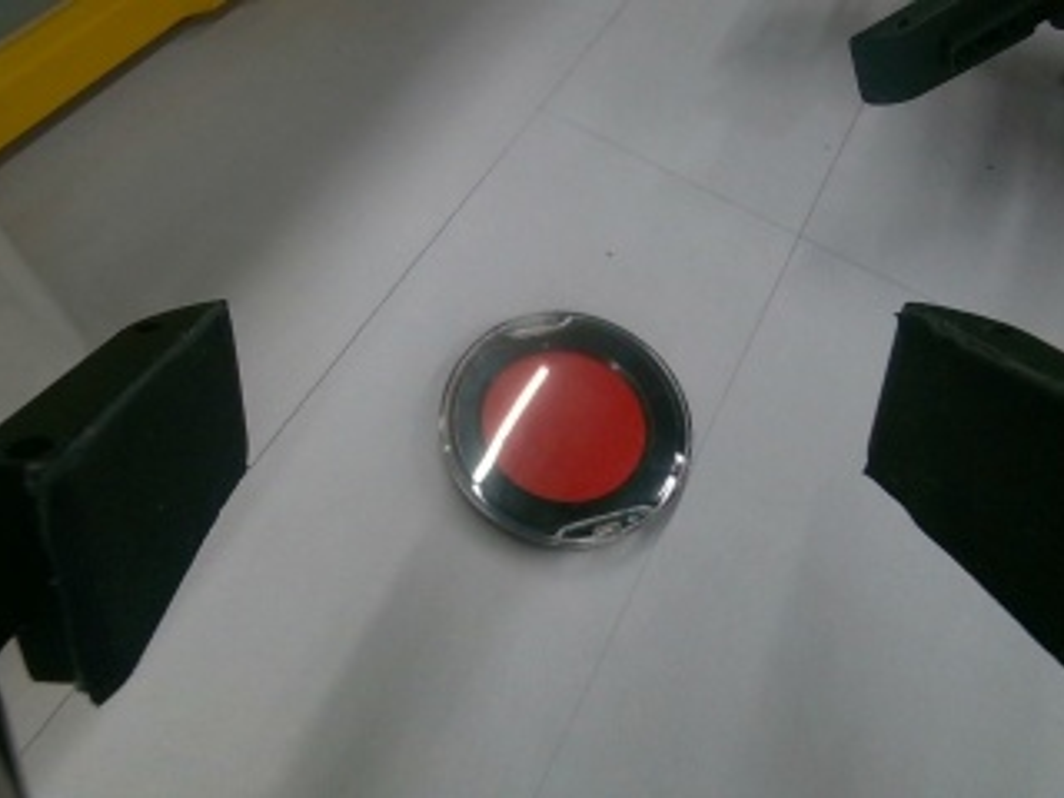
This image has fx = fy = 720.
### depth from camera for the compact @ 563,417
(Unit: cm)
17.8 centimetres

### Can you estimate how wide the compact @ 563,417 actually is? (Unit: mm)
62 millimetres

